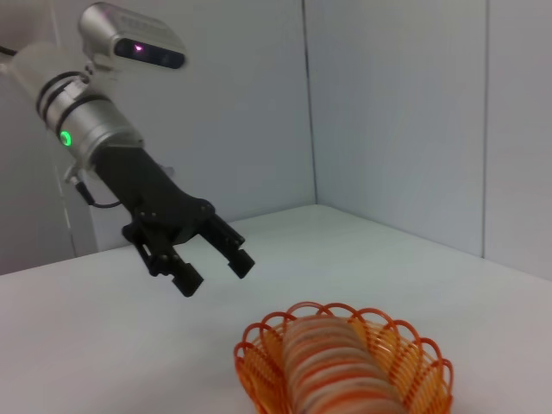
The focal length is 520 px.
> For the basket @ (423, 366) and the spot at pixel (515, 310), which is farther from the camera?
the spot at pixel (515, 310)
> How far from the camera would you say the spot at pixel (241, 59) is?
roughly 839 mm
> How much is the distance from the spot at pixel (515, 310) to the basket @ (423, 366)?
roughly 168 mm
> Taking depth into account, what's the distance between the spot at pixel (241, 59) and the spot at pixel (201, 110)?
roughly 105 mm
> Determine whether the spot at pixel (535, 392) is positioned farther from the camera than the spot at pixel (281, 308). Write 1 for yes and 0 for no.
0
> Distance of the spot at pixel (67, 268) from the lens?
roughly 713 mm
